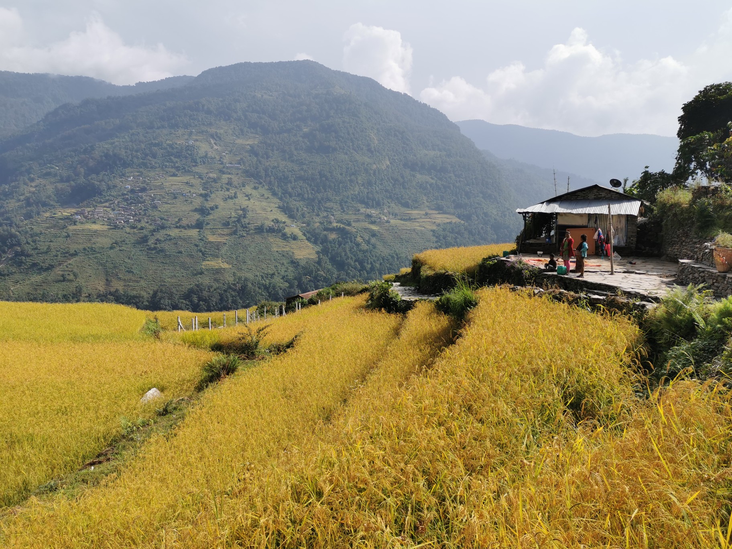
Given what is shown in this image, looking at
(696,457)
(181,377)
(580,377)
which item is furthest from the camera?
(181,377)

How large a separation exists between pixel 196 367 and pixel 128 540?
7183mm

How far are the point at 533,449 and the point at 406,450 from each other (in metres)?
1.09

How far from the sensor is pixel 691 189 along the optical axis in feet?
50.3

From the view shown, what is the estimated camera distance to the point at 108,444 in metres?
6.67

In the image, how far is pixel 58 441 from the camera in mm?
6621

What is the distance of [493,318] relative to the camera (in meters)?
7.31

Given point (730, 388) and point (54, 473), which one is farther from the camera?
point (54, 473)

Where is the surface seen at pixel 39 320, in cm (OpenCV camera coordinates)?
(-1198, 167, 1470)

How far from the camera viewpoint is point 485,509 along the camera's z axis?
263 centimetres

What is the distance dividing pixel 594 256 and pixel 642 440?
14237 mm

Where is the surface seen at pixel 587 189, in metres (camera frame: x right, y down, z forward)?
(9.34, -3.59, 16.86)

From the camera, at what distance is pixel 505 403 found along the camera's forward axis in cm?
419

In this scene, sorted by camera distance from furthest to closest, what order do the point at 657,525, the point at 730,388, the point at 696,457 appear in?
the point at 730,388 → the point at 696,457 → the point at 657,525

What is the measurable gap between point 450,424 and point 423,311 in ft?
26.0

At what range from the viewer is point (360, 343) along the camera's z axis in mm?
10562

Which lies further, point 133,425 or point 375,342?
point 375,342

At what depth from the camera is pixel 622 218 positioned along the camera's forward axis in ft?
53.6

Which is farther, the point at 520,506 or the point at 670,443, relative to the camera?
the point at 670,443

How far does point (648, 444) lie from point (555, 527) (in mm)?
1165

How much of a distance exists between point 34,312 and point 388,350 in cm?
1523

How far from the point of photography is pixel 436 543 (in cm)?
264

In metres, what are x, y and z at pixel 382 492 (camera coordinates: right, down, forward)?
(0.13, 1.76, 3.23)
